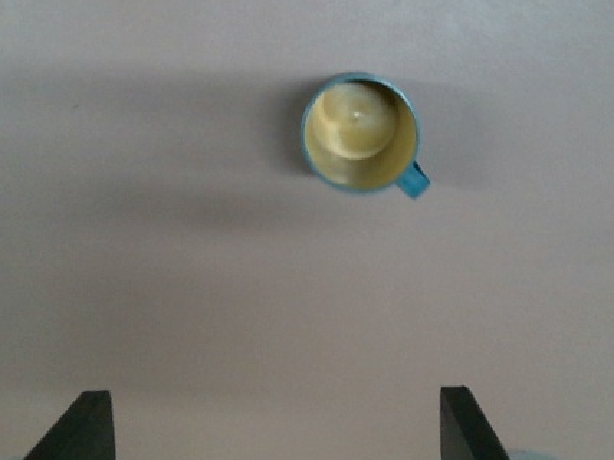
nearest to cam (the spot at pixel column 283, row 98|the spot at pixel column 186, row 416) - the spot at pixel column 283, row 98
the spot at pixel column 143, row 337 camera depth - 0.546 m
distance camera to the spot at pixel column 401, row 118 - 0.448 m
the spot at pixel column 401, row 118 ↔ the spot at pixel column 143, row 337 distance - 0.320 m
